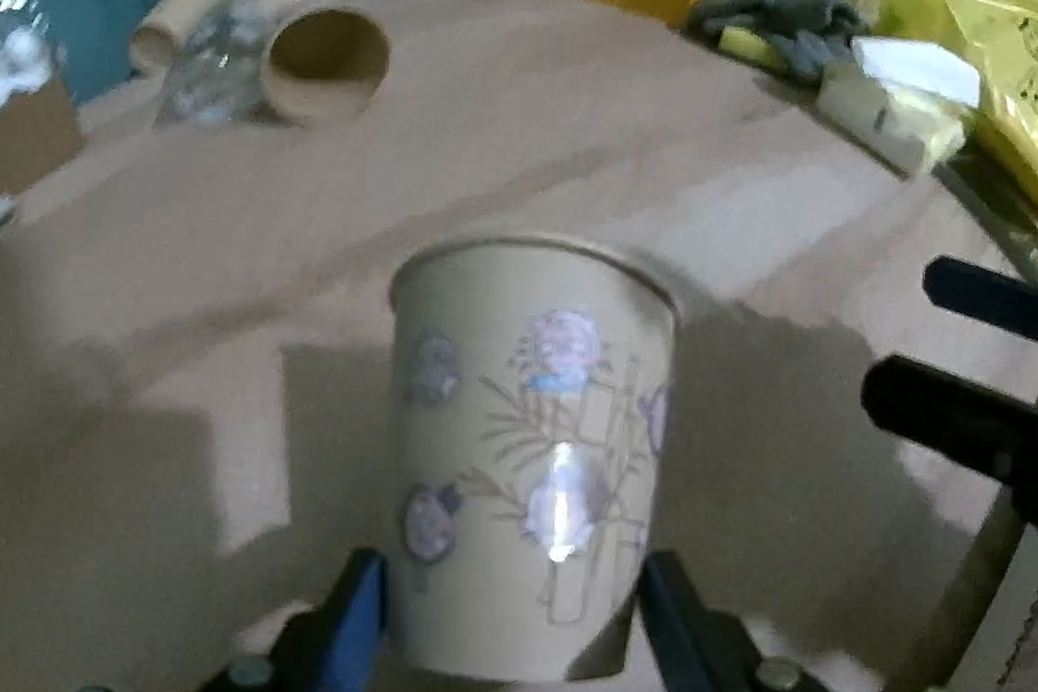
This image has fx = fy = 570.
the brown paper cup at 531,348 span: 8.2 centimetres
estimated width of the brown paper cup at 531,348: 5.2 centimetres
